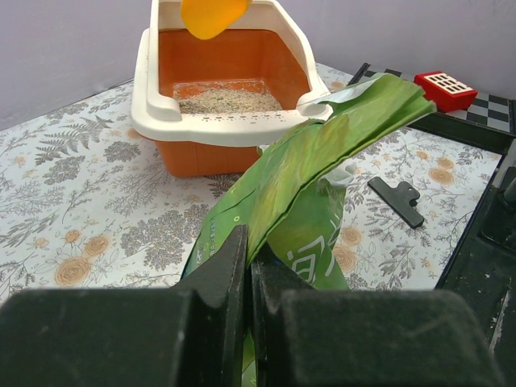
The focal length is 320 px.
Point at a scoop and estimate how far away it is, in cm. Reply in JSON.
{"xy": [206, 18], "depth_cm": 39.1}
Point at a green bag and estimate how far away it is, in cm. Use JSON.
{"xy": [289, 195], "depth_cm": 11.1}
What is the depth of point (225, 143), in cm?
39.6
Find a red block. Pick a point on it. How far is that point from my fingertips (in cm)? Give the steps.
Where the fingertips would meet: pixel (248, 234), depth ≈ 14.9 cm
Red block: pixel (450, 94), depth ≈ 57.6 cm
Ahead = object depth - fingertip depth = 57.6 - 14.9 = 42.7 cm
Right of the fingertips ≈ 36.7 cm
Down from the fingertips ≈ -20.6 cm
Straight-line distance = √(ahead² + right² + down²) = √(42.7² + 36.7² + (-20.6)²) = 60.0 cm
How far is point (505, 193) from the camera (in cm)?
47.2
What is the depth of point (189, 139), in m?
0.391
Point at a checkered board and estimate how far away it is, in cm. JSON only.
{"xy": [489, 110], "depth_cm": 60.3}
